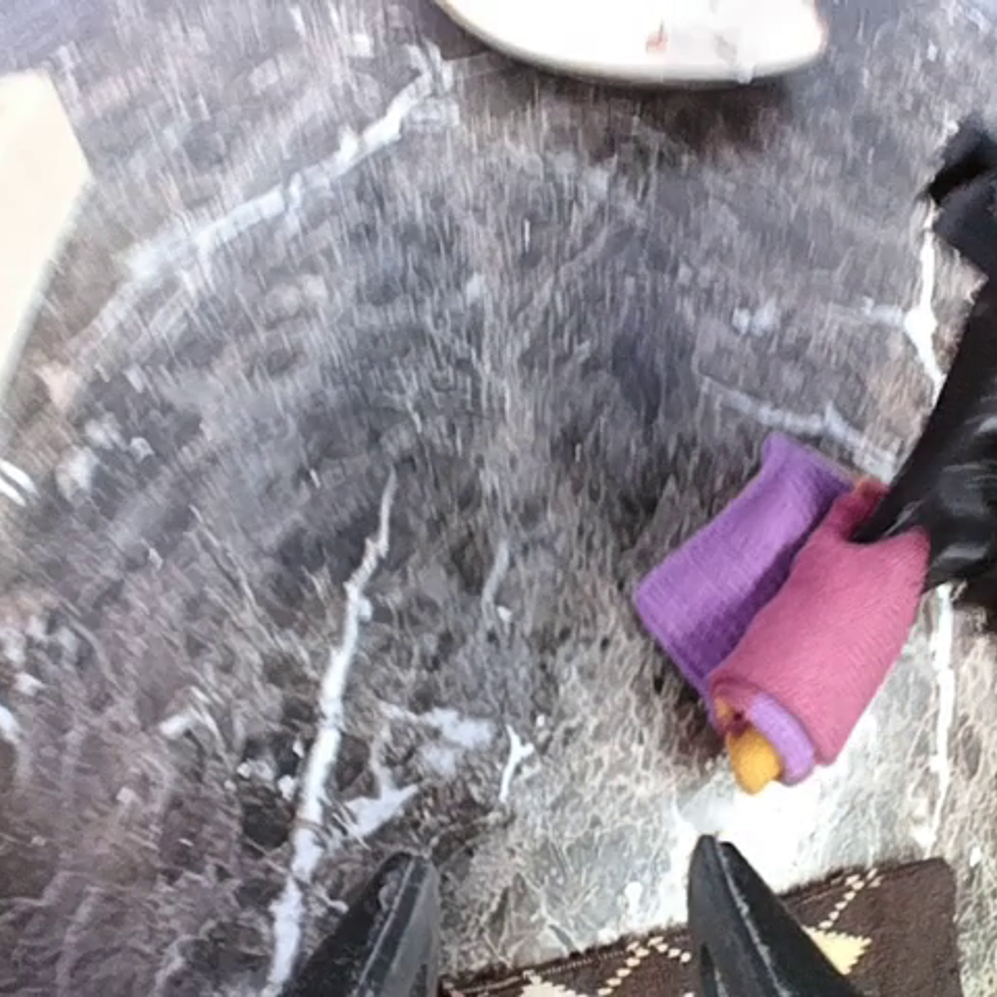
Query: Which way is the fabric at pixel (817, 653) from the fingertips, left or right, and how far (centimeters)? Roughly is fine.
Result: 6cm right, approximately.
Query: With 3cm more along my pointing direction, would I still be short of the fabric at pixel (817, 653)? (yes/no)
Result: yes
